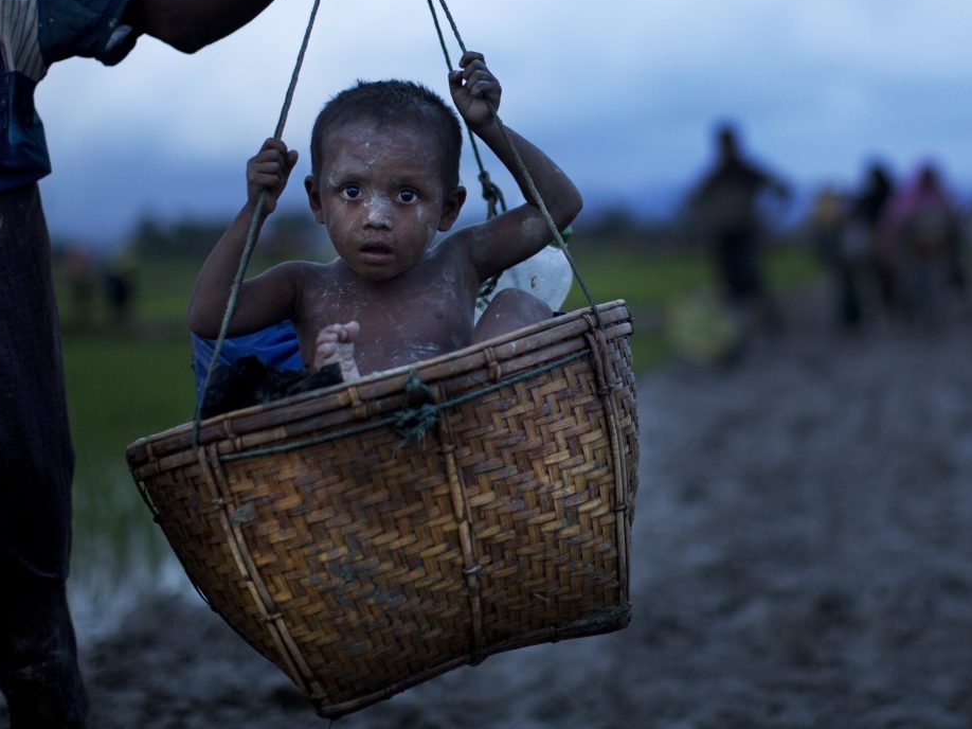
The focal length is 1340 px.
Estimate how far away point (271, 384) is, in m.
2.162
